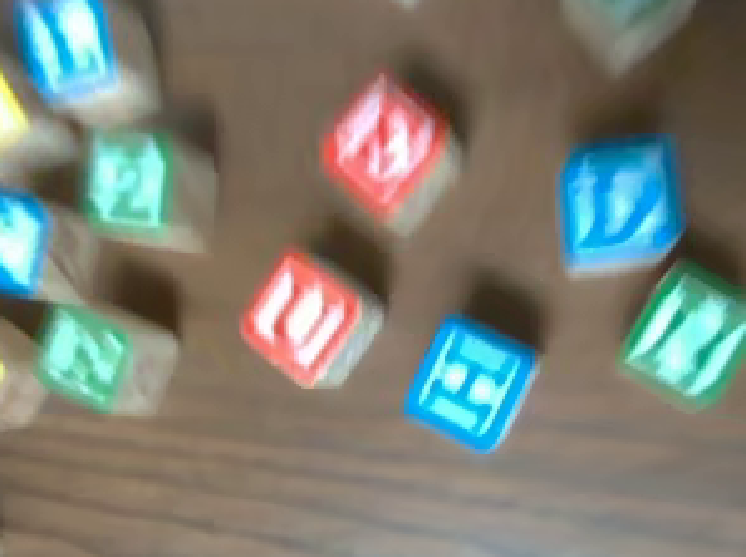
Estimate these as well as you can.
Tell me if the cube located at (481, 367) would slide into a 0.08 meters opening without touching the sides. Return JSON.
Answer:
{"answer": true}
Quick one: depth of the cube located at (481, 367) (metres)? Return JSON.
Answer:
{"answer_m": 0.243}
